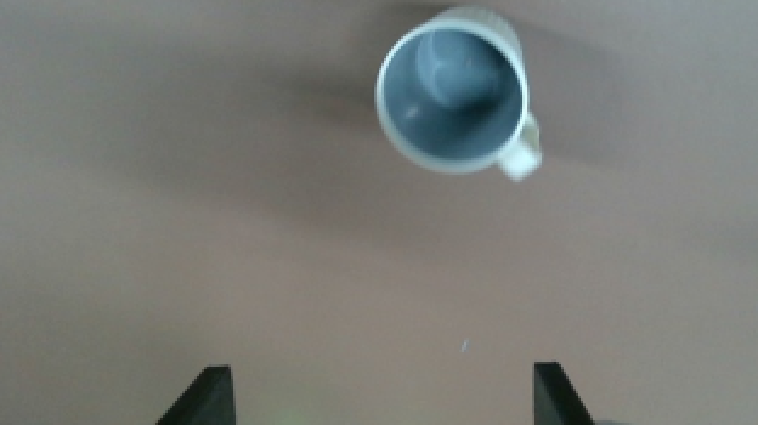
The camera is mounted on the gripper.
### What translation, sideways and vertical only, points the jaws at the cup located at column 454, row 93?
Just 3.8 centimeters to the right and 10.1 centimeters up.

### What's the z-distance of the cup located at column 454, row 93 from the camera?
Estimated at 36.0 centimeters.

